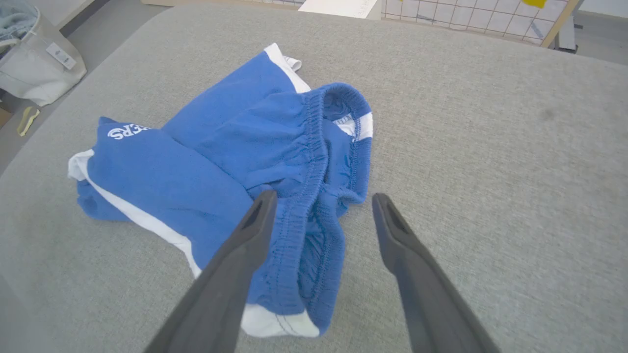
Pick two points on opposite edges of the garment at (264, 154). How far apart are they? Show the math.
True size ≈ 16.1 cm
Endpoints: (187, 258), (313, 90)
Size in the image = √((313 - 187)² + (258 - 90)²) = 210 px
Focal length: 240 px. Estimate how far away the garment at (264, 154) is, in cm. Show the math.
Distance = focal length · true size / size in the image = 240 · 16.1 / 210 = 18.4 cm
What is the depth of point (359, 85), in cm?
24.8
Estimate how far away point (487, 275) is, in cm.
15.7
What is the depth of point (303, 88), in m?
0.214
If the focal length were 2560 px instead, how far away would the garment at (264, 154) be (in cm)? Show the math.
Distance = focal length · true size / size in the image = 2560 · 16.1 / 210 = 196.3 cm
